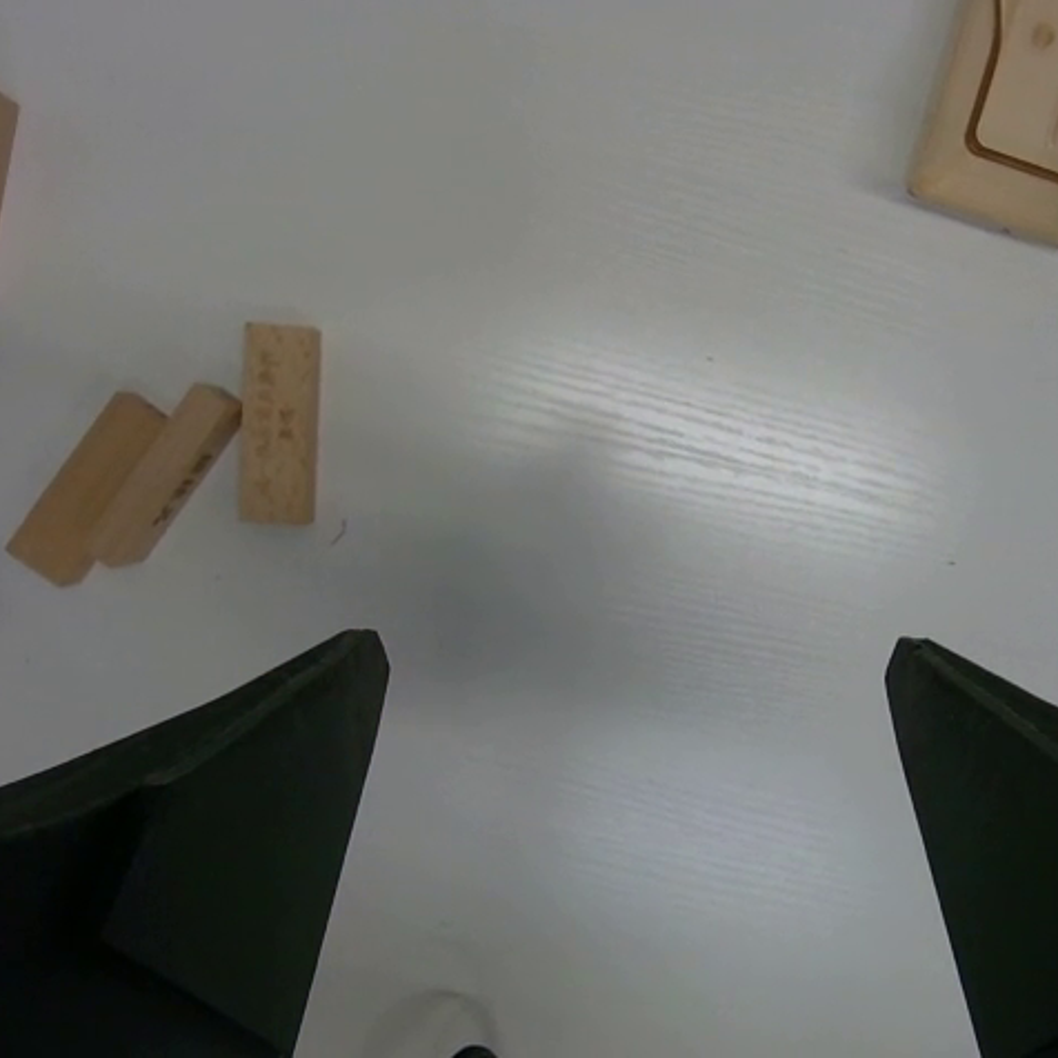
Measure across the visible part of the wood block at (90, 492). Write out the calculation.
Real span ~ 7.7 cm
Edges: (37, 573), (150, 404)
Span in pixels = sqrt((150 - 37)**2 + (573 - 404)**2) = 203 px
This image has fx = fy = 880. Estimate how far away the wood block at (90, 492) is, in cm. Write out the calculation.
Depth = focal length * real span / span in pixels = 880 * 7.7 / 203 = 33.4 cm
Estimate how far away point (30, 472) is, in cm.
33.4
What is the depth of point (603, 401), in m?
0.35
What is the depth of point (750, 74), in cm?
33.8
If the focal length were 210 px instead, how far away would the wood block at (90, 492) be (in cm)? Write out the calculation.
Depth = focal length * real span / span in pixels = 210 * 7.7 / 203 = 8.0 cm
